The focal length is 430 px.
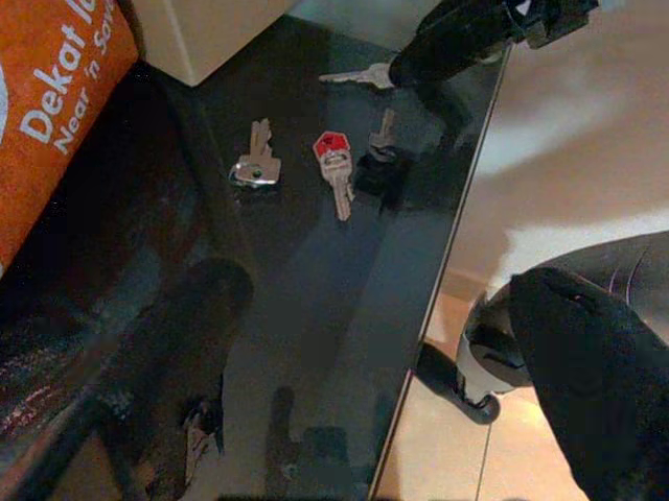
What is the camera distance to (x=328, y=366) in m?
0.221

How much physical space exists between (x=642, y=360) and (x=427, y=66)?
22.9 centimetres

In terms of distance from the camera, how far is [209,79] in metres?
0.296

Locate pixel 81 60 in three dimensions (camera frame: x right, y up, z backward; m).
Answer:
(-0.131, 0.097, -0.216)

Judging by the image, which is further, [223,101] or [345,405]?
[223,101]

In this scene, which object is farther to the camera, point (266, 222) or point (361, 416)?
point (266, 222)

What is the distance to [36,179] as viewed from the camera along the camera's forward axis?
0.678ft

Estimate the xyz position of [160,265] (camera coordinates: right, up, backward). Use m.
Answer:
(-0.099, -0.009, -0.237)

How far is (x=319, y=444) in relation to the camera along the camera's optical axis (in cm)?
20.5

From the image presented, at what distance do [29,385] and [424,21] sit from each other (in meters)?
0.297

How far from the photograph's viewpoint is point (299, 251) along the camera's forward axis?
0.806ft

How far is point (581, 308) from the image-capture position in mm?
79

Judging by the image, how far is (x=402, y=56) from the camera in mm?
266

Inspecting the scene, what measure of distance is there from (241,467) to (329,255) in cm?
11.7

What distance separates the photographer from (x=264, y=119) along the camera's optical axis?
0.279 m

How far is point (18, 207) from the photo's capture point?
201 mm

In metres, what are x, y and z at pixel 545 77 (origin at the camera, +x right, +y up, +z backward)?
(0.201, 0.167, -0.411)

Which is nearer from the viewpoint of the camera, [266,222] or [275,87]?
[266,222]

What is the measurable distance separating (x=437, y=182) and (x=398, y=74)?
7.4cm

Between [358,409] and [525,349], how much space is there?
0.139m

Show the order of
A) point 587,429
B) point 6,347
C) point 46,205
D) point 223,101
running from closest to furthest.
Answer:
point 587,429, point 6,347, point 46,205, point 223,101

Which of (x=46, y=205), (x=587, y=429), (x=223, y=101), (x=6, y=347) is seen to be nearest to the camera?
(x=587, y=429)

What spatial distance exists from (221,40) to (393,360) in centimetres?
23.5
